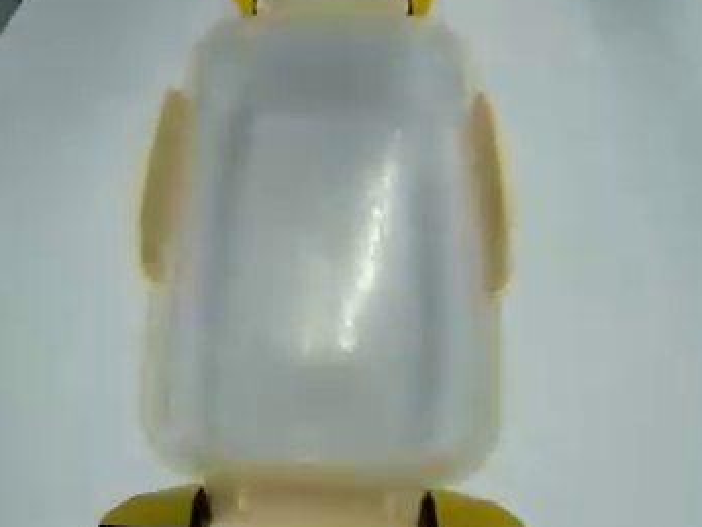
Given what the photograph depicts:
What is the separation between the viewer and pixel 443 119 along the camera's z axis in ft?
0.756

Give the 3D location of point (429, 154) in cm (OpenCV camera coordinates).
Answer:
(4.2, -5.8, 22.3)

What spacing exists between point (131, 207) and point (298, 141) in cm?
9.3

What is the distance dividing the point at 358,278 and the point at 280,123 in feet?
0.304

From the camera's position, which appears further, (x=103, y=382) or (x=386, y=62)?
(x=386, y=62)

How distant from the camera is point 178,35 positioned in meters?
0.234

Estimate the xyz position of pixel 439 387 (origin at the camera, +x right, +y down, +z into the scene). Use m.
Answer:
(0.042, 0.056, 0.193)

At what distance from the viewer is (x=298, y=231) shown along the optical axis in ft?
0.666

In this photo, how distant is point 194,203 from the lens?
0.668 ft

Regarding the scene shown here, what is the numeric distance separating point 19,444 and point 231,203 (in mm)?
172

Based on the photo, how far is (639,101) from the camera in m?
0.263

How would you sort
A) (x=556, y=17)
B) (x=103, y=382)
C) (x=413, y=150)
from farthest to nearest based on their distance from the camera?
(x=556, y=17), (x=413, y=150), (x=103, y=382)

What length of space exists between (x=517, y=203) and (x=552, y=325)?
6.8cm

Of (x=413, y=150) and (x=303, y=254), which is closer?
(x=303, y=254)

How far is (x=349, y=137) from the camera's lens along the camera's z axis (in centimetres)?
21.8

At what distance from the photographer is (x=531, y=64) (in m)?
0.255

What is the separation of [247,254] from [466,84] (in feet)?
0.538

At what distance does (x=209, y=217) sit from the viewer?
202mm

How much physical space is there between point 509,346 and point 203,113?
7.90 inches

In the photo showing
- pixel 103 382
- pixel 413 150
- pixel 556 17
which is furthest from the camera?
pixel 556 17

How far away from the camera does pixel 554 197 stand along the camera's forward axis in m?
0.227

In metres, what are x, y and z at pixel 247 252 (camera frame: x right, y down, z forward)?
(-0.048, -0.006, 0.199)

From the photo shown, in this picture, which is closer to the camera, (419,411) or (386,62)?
(419,411)
